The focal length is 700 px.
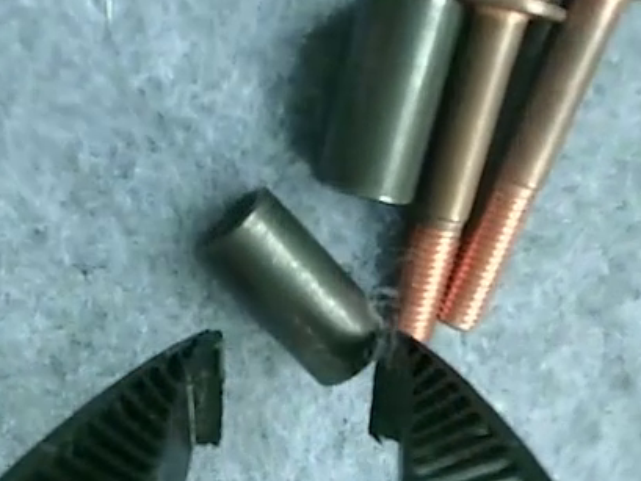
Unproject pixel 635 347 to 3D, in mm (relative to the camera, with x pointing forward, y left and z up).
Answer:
(147, -63, -21)

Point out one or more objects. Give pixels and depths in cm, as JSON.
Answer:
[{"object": "small dark sleeve", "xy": [292, 287], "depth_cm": 12.1}]

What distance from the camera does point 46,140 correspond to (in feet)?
0.40

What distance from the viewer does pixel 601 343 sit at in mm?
146

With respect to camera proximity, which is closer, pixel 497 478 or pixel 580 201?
pixel 497 478

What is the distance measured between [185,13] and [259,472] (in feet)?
0.29

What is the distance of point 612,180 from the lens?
0.450ft

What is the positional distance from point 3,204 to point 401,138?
0.236 feet

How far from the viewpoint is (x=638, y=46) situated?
0.431 feet

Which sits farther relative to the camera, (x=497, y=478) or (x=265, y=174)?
(x=265, y=174)

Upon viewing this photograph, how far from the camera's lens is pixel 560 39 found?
12.1 centimetres

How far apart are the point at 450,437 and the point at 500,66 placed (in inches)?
2.36

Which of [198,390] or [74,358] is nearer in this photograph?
[198,390]

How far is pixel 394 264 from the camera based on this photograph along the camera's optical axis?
0.448 feet

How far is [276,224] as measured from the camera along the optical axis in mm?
119

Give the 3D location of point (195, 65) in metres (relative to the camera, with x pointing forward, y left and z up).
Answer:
(0.123, 0.022, 0.031)

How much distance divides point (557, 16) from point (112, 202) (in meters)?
0.08

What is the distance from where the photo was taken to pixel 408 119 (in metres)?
0.12
